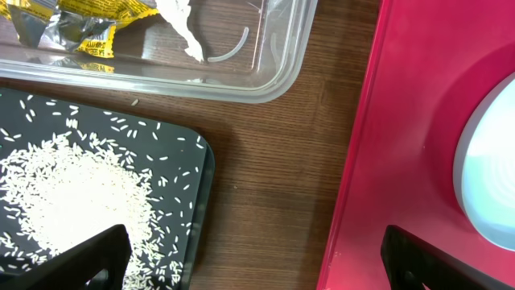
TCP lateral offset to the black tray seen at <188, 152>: Left 5.6 centimetres
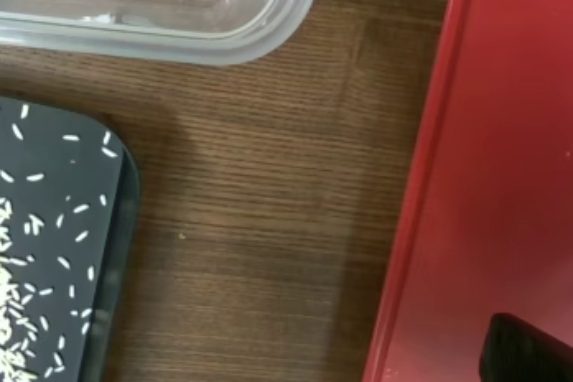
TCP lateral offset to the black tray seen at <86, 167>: Left 5.6 centimetres
